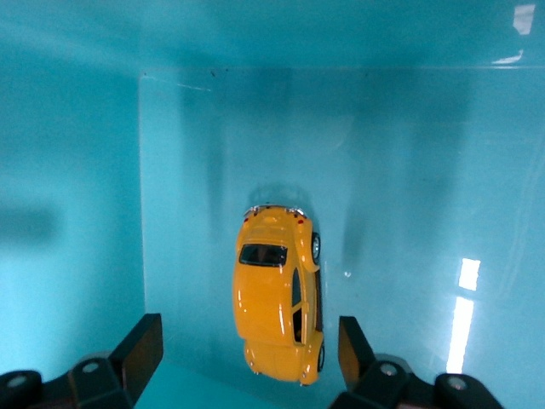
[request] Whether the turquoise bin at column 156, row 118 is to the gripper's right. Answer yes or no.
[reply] no
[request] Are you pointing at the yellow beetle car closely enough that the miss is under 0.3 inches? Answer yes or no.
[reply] no
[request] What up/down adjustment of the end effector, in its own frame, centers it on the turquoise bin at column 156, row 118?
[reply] 4.4 inches up
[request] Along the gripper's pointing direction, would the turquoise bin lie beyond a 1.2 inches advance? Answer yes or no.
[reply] yes
